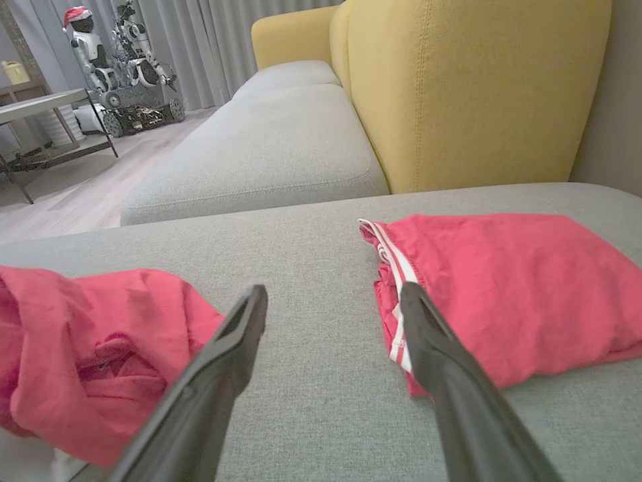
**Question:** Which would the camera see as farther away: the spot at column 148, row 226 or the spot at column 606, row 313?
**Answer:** The spot at column 148, row 226

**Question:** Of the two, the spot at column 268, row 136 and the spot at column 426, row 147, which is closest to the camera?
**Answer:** The spot at column 426, row 147

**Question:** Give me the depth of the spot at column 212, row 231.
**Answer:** 43.7 cm

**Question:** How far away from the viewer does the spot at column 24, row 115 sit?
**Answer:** 179.4 cm

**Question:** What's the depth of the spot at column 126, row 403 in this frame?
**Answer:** 18.7 cm

